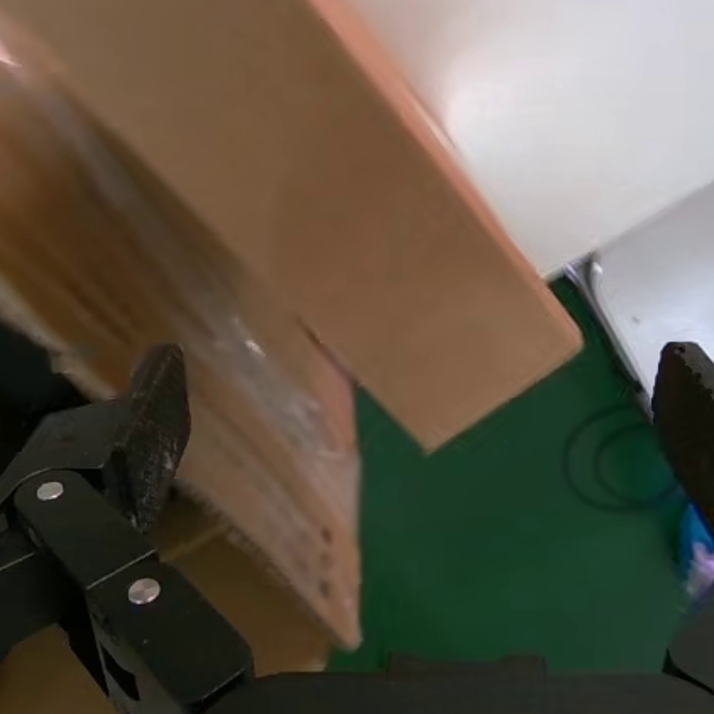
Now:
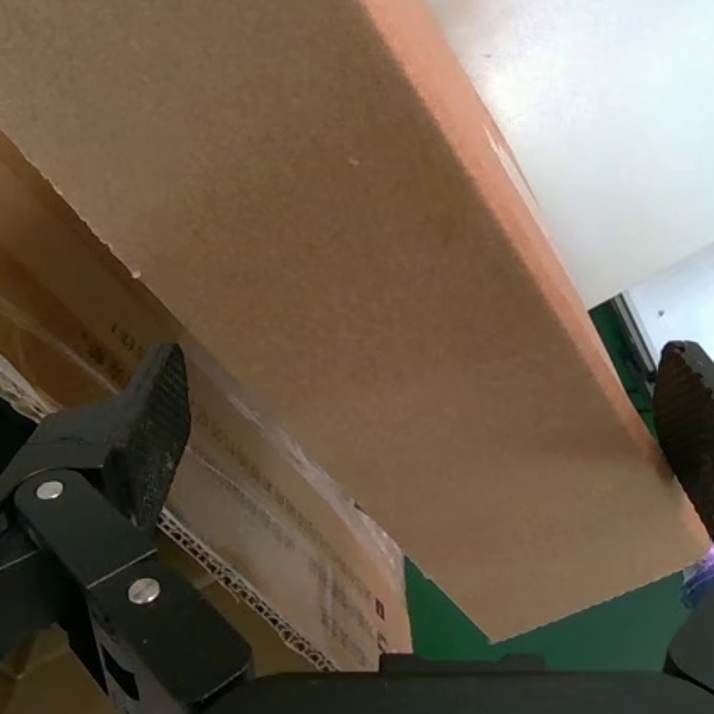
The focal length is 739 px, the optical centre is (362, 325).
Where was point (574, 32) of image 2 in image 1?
[493, 46]
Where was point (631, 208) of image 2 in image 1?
[559, 198]
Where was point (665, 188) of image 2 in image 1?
[587, 179]
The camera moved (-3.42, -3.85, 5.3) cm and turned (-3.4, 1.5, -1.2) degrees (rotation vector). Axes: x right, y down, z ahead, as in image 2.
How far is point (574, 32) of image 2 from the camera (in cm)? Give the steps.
Same point in image 1: (493, 46)
Lens distortion: small
Without the rotation = (493, 46) rotated by (3.4, -1.5, 1.2) degrees = (482, -1)
Disparity in x = 482 − 574 = -92 px
Pixels from centre = 482 − 362 = 120 px
Depth = (focal length × move right − pixels from centre × move ahead) ÷ disparity = (739 × (-3.42) − 120 × 5.3) ÷ (-92) = (-2527.38 − 636) ÷ (-92) = -3163.38 ÷ (-92) = 34.4 cm
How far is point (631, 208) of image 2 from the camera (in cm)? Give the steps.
Same point in image 1: (559, 198)
Lens distortion: small
Without the rotation = (559, 198) rotated by (3.4, -1.5, 1.2) degrees = (544, 157)
Disparity in x = 544 − 631 = -87 px
Pixels from centre = 544 − 362 = 182 px
Depth = (focal length × move right − pixels from centre × move ahead) ÷ disparity = (739 × (-3.42) − 182 × 5.3) ÷ (-87) = (-2527.38 − 964.6) ÷ (-87) = -3491.98 ÷ (-87) = 40.1 cm
